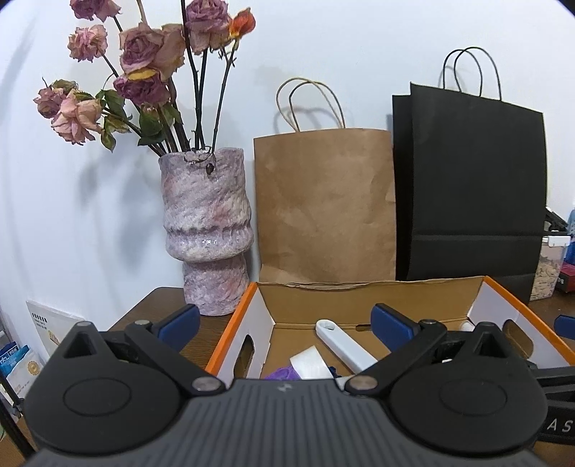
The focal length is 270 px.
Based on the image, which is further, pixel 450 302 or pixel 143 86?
pixel 450 302

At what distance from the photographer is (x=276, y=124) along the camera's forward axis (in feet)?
1.36

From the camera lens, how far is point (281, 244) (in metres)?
0.41

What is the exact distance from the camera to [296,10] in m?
0.34

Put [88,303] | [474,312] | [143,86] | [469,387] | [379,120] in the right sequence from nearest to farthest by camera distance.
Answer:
[469,387] → [143,86] → [474,312] → [379,120] → [88,303]

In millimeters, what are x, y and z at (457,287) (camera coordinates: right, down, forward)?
(239, 66, 314)

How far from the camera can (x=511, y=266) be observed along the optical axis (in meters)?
0.30

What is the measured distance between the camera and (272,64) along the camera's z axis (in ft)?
1.26

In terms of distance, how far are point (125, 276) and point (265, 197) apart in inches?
15.60

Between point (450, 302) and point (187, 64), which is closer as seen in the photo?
point (450, 302)

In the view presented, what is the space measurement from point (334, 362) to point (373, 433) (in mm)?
265

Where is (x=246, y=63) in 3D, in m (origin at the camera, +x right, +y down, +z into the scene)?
(-0.067, -0.303, 0.386)

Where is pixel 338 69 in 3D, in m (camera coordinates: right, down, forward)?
(0.087, -0.282, 0.372)

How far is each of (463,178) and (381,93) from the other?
0.640 ft

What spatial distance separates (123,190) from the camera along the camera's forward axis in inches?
19.01

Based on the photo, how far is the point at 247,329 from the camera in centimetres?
26.8

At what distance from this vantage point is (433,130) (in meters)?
0.29

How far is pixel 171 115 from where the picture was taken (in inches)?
11.26

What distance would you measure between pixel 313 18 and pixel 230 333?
1.628 ft

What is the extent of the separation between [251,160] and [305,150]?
0.10m

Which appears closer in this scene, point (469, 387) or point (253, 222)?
point (469, 387)

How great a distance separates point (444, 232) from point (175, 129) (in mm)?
376

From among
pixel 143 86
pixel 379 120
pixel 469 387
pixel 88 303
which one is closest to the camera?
pixel 469 387
